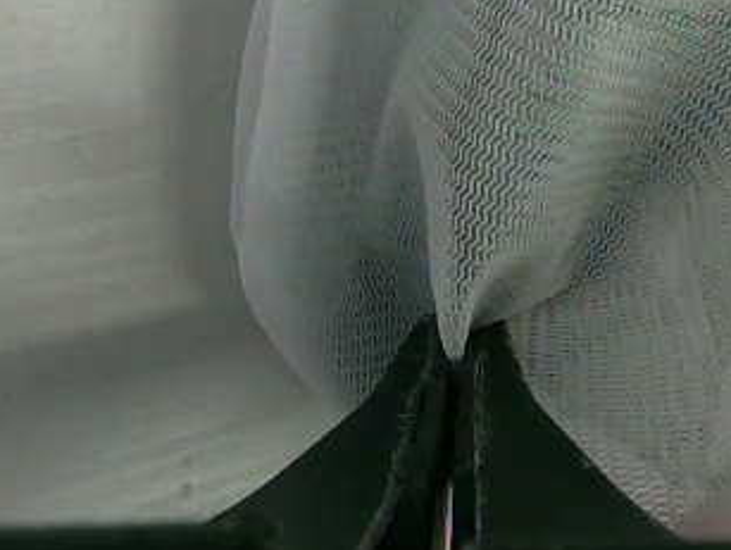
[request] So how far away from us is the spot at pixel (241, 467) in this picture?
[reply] around 185 mm
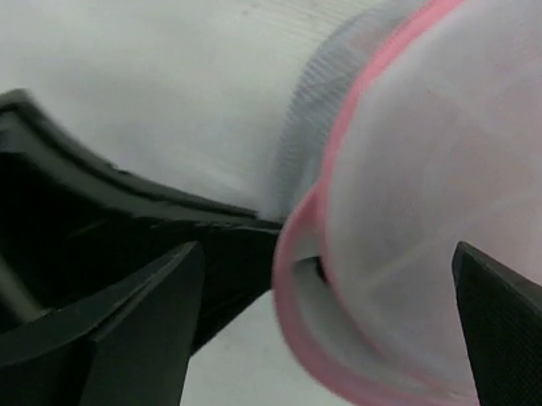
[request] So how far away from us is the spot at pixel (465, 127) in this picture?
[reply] around 133 mm
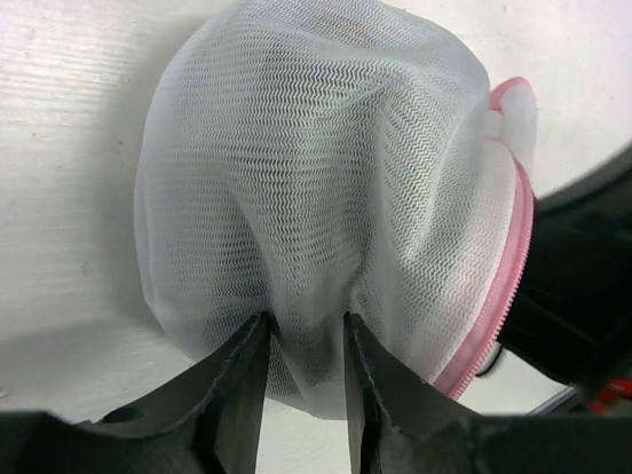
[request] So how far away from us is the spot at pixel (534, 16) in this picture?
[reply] around 316 mm
